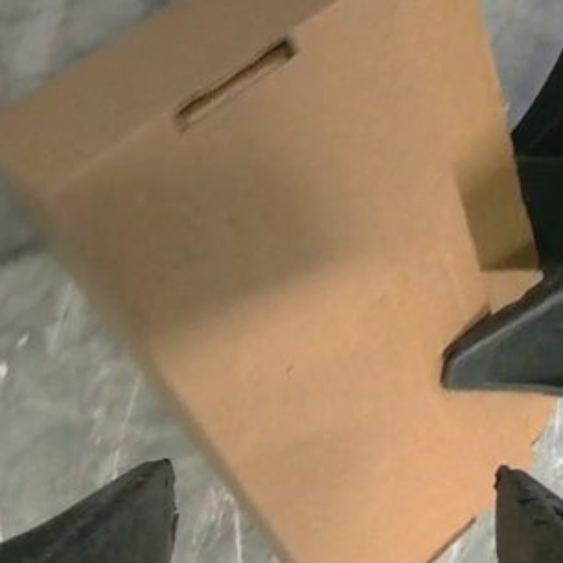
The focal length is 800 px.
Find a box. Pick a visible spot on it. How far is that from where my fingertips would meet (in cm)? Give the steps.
Where the fingertips would meet: at (333, 481), depth ≈ 14.9 cm
Box: at (223, 160), depth ≈ 16.5 cm
Forward = object depth − fingertip depth = 16.5 − 14.9 = 1.6 cm
Right of the fingertips ≈ -2.4 cm
Down from the fingertips ≈ -6.5 cm
Distance = √(forward² + right² + down²) = √(1.6² + (-2.4)² + (-6.5)²) = 7.1 cm
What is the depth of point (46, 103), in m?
0.17
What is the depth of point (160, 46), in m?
0.18
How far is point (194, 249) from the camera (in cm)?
16.9
